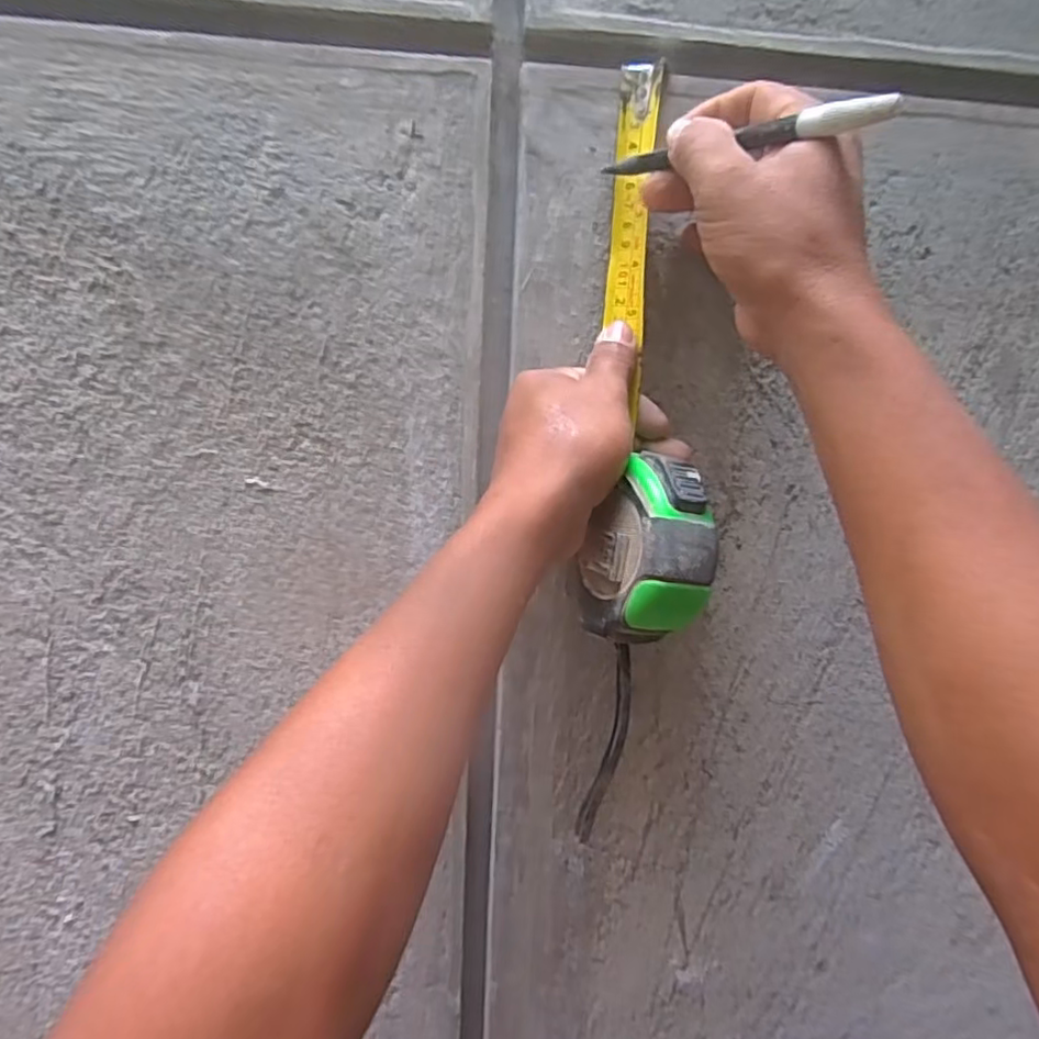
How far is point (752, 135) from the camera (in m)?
0.30
